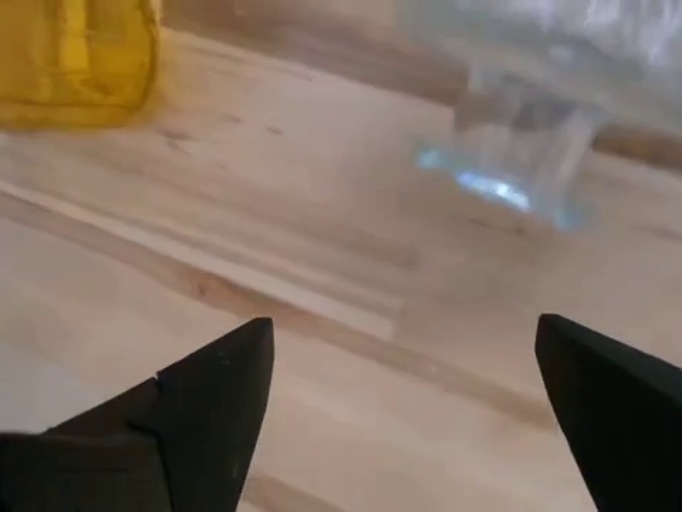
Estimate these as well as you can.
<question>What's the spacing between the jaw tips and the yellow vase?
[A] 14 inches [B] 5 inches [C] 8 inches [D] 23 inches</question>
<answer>[B] 5 inches</answer>
